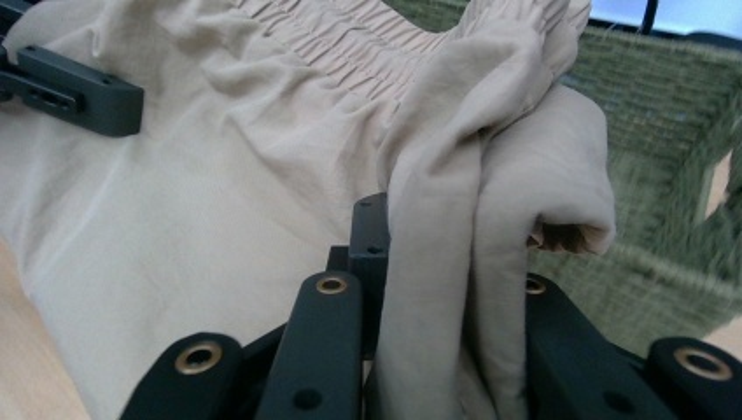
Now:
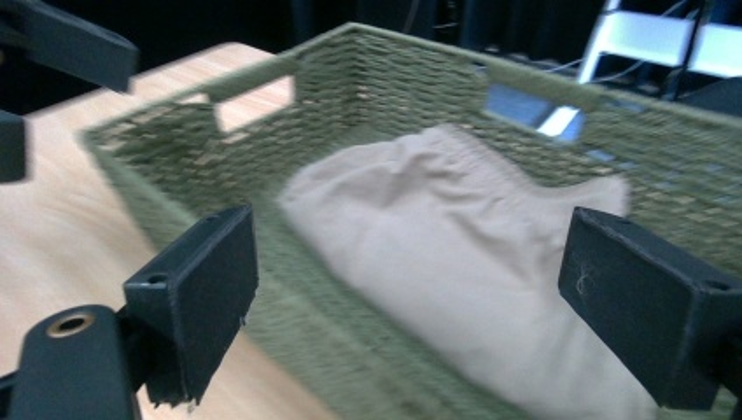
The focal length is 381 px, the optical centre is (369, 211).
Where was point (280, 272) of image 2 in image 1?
hidden
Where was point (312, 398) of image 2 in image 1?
hidden
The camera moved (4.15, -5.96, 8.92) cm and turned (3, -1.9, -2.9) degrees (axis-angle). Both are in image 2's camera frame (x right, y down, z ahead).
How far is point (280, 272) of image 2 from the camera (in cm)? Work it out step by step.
Same point in image 1: hidden, so can't triangulate
Depth by eye ≈ 29.6 cm
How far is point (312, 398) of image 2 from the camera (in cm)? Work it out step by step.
Same point in image 1: hidden, so can't triangulate
Depth by eye ≈ 23.1 cm
